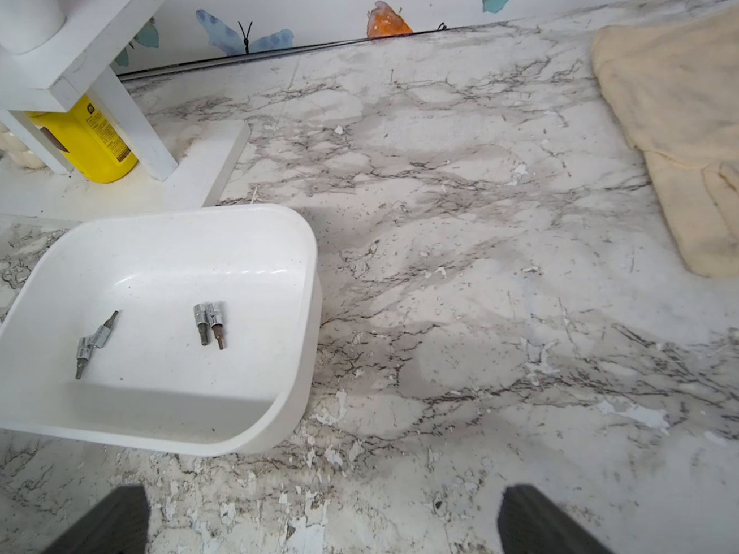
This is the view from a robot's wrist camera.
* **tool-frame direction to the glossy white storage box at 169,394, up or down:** down
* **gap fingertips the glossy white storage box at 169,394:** 232 mm
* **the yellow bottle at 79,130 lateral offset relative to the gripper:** 229 mm left
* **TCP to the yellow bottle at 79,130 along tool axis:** 328 mm
